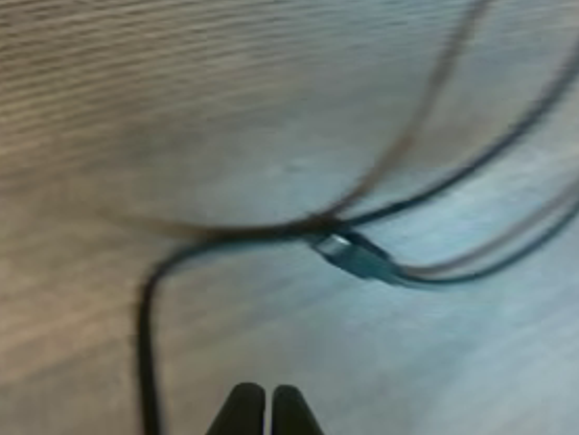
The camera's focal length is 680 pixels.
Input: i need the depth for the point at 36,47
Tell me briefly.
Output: I'd estimate 5.2 in.
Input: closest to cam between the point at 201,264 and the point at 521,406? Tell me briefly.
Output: The point at 201,264 is closest.
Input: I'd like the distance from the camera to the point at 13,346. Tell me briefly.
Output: About 6.5 in.
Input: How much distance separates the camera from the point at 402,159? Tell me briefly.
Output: Somewhere near 8.2 in.
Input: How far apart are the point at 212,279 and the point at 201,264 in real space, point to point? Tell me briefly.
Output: 0.3 in or so.
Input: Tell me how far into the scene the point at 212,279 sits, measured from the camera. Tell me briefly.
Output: 7.5 in.
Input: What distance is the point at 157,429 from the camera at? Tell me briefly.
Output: Maybe 8.3 in.
